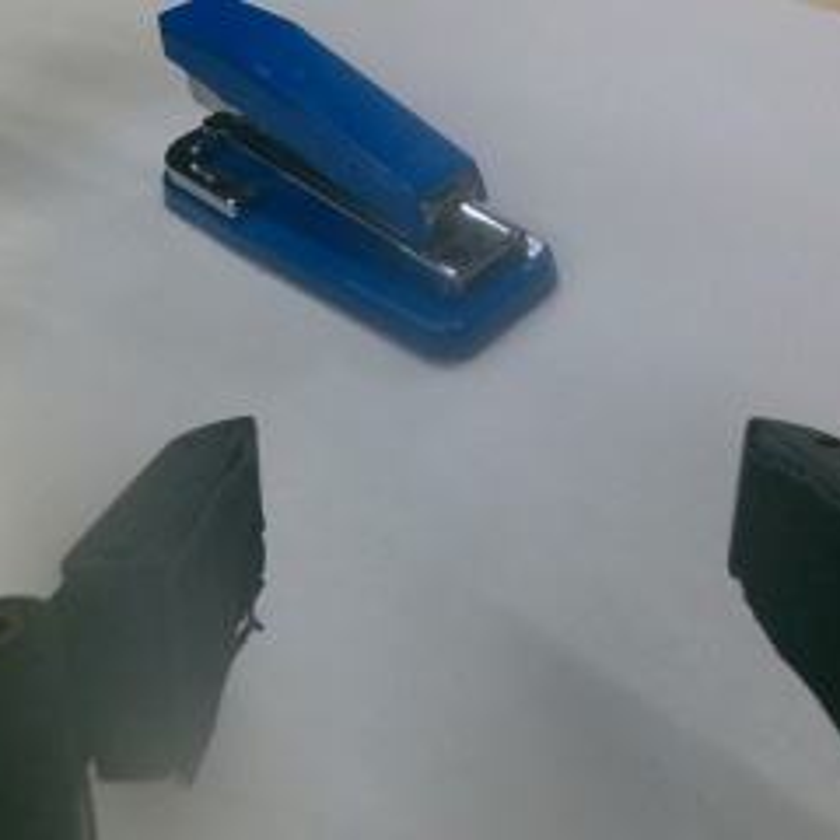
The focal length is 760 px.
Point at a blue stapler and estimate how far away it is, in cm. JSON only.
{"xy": [313, 176], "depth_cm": 21.4}
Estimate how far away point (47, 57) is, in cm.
33.9
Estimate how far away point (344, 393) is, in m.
0.19
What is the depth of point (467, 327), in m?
0.19
